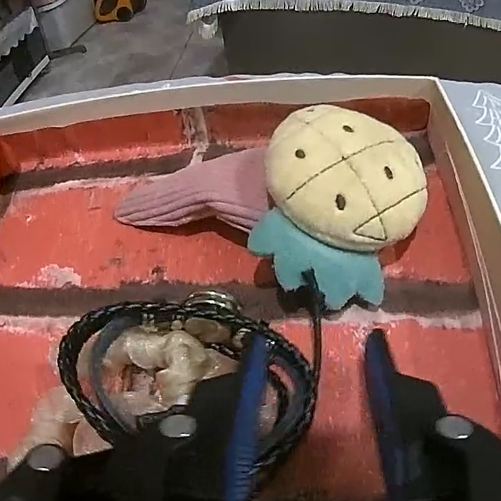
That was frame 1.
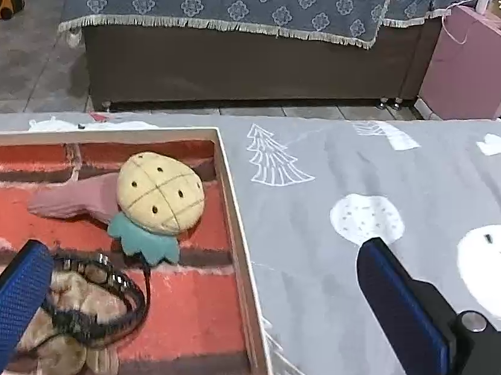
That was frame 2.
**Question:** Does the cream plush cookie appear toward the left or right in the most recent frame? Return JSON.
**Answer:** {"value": "left"}

